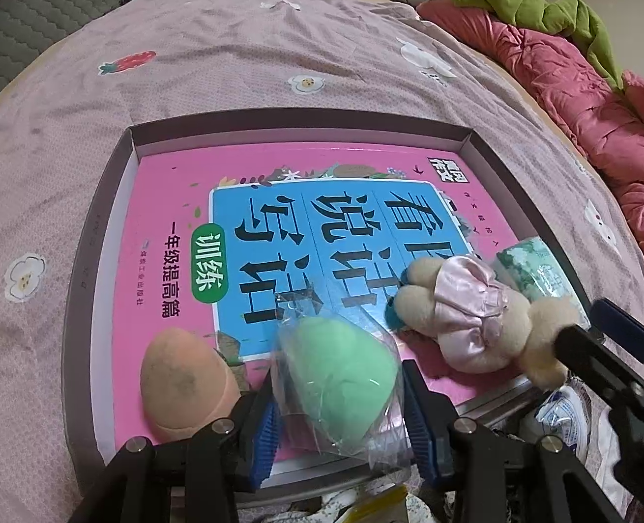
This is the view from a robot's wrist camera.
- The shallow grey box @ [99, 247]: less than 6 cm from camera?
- No.
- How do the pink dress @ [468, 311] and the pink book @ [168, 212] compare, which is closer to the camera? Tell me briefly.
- It looks like the pink dress is nearer.
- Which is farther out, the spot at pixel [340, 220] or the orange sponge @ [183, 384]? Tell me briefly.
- I'd go with the spot at pixel [340, 220].
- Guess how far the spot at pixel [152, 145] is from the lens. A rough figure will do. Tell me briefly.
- 19 cm or so.
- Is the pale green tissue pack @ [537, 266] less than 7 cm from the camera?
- No.
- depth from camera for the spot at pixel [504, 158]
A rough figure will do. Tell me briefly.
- Estimated at 28 cm.
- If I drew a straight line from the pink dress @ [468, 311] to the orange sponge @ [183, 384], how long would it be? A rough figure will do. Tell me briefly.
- I'd say 12 cm.
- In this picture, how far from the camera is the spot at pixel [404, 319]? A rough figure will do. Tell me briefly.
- The camera is 14 cm from the spot at pixel [404, 319].
